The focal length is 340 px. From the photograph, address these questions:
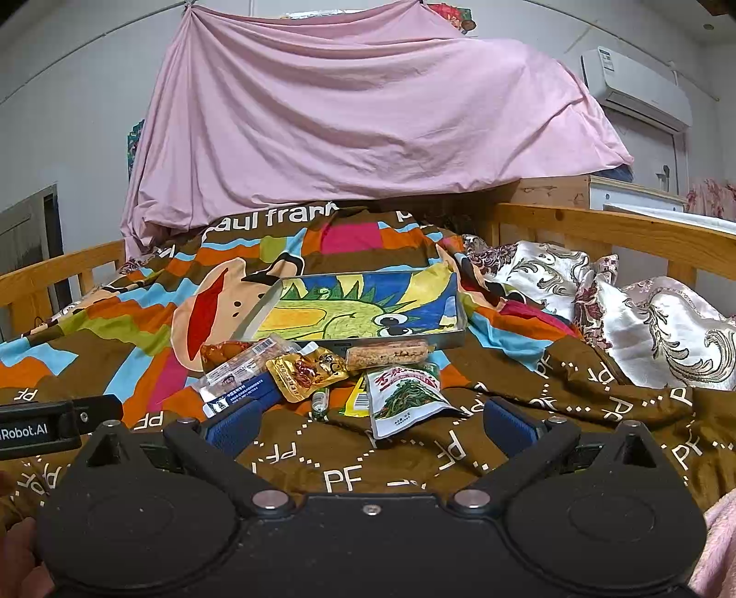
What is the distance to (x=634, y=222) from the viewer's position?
0.396 meters

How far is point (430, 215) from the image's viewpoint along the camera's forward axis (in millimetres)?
1011

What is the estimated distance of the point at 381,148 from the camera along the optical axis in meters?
0.820

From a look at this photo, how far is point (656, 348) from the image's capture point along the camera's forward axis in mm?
260

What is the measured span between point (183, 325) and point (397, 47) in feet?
2.958

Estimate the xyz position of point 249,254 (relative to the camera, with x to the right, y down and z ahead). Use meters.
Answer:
(-0.274, -0.141, 0.728)

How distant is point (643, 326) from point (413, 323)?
13.38 inches

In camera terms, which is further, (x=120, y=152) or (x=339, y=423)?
(x=120, y=152)

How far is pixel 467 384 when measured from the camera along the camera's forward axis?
344 millimetres

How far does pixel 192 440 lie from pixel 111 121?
1597 mm

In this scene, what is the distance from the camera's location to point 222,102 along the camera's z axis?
2.960 ft

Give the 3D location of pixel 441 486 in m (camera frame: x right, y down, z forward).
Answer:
(0.052, 0.126, 0.231)

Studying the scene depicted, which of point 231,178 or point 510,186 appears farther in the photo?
point 231,178

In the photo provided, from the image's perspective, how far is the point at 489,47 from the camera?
27.67 inches

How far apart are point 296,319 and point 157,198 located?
2.216 feet

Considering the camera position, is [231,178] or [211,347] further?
[231,178]

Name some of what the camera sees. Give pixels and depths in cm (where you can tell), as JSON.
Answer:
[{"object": "blue-and-white packet", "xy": [239, 396]}, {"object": "barcode", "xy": [264, 346], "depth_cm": 42.1}, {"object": "shallow metal tray", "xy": [460, 318]}, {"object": "golden packet", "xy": [306, 370], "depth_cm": 38.8}, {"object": "long crumbly bar", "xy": [389, 353], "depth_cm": 38.1}]

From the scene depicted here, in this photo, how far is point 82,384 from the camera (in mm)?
319
